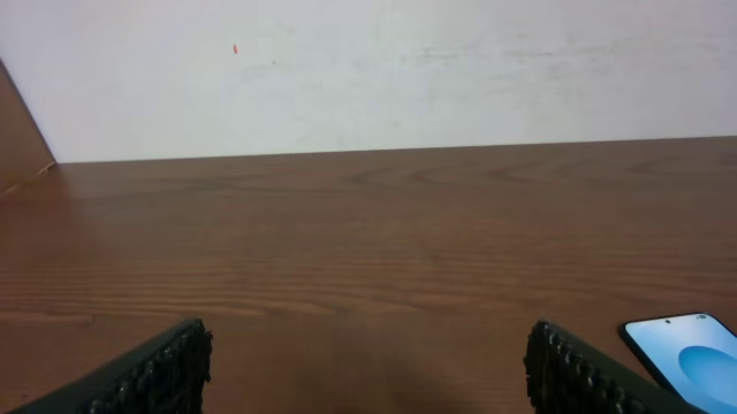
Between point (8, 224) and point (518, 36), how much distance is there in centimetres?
72.0

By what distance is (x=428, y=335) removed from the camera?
296mm

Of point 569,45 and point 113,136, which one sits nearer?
point 569,45

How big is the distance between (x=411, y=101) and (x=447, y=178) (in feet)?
0.460

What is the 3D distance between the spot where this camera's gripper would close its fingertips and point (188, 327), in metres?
0.043

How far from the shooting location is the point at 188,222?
45.4 centimetres

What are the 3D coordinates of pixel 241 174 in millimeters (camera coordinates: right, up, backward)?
(-196, 50, -563)

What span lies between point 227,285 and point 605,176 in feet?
1.628

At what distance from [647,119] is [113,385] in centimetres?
73.9

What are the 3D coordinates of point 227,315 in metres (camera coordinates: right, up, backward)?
(-0.124, -0.094, -0.323)

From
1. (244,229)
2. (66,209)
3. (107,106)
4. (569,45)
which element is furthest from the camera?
(107,106)

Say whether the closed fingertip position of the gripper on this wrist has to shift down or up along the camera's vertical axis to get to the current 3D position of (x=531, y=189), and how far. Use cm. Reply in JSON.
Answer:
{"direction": "up", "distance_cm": 5.7}

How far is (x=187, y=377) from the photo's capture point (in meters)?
0.084

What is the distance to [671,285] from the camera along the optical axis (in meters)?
0.329

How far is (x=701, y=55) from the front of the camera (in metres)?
0.544

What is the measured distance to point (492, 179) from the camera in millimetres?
513

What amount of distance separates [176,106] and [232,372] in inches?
18.08

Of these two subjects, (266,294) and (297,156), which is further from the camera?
(297,156)

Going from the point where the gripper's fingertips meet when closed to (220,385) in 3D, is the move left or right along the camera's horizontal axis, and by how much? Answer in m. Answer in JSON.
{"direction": "left", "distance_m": 0.107}

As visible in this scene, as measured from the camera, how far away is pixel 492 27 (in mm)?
522

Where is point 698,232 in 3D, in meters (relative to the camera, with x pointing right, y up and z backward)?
(0.347, -0.027, -0.392)

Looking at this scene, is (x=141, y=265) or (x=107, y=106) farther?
(x=107, y=106)

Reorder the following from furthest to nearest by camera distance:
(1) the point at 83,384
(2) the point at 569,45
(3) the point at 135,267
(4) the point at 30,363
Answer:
(2) the point at 569,45, (3) the point at 135,267, (4) the point at 30,363, (1) the point at 83,384

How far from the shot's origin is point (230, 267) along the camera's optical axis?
0.377 metres

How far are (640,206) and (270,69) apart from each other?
523mm

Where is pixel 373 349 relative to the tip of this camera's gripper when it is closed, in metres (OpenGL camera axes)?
(0.003, -0.075, -0.192)

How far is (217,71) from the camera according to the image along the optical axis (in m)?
0.552
